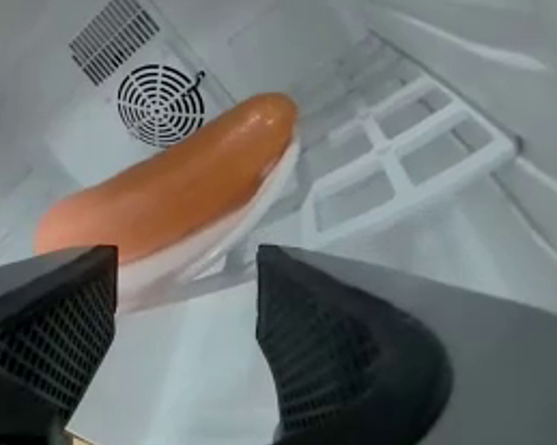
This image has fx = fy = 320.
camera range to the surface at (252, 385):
338 mm
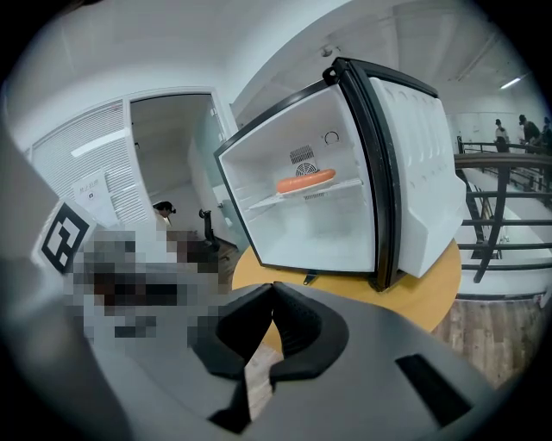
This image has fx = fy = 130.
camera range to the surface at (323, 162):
419 mm
